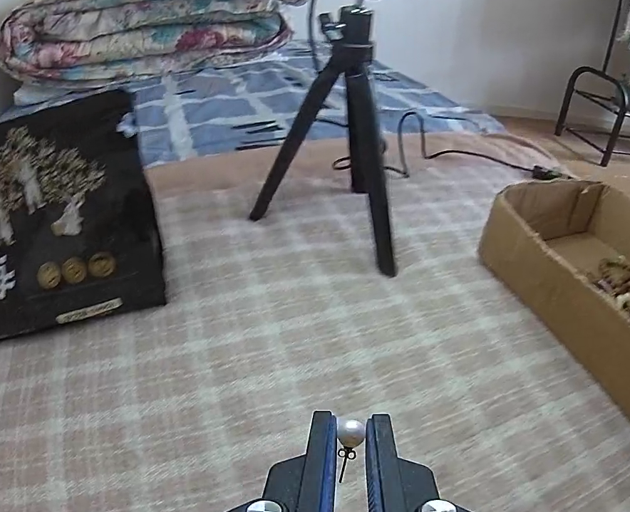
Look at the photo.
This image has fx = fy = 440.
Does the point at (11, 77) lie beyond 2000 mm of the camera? No
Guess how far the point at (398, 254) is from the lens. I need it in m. About 0.358 m
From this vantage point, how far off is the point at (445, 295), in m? About 0.318 m
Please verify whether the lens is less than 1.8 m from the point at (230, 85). Yes
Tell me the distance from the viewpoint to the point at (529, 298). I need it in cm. About 30.0 cm
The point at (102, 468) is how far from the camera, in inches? About 7.6 in
